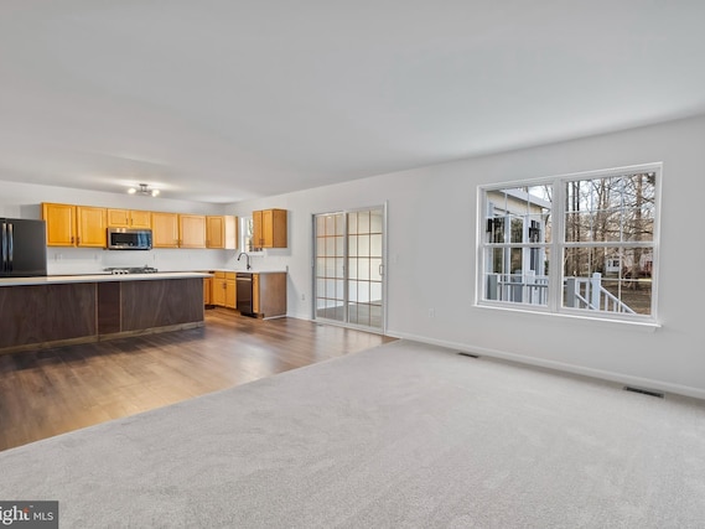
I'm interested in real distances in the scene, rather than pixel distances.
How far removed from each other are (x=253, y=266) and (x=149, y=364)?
4255 mm

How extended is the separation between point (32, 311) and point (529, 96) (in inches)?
238

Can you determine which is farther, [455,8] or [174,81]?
[174,81]

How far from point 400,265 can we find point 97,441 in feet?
12.8

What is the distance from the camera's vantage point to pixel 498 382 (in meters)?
3.46

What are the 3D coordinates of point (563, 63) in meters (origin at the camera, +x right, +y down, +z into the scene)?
(1.35, -1.28, 2.28)

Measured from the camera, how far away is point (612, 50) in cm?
211

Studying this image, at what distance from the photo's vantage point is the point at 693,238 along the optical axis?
3.10 m

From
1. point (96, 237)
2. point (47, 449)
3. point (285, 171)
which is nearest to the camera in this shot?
point (47, 449)

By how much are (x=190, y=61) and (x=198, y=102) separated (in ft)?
2.16

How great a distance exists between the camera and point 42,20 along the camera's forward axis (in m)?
2.00

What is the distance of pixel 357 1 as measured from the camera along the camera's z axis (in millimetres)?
1780

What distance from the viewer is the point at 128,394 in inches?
128

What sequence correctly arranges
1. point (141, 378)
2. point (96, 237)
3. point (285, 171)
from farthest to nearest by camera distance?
point (96, 237) > point (285, 171) > point (141, 378)

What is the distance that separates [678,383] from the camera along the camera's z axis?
3.17m

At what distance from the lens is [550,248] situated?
400cm

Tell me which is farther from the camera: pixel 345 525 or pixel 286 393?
pixel 286 393

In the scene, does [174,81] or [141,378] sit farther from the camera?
[141,378]

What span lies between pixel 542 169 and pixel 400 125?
1753 millimetres

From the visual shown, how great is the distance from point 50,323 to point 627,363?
6720 millimetres

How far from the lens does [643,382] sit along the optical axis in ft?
11.0

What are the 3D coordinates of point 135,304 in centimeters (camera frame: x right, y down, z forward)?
(-320, 59, 560)

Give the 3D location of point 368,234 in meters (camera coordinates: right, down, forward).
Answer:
(0.28, -0.48, 5.95)
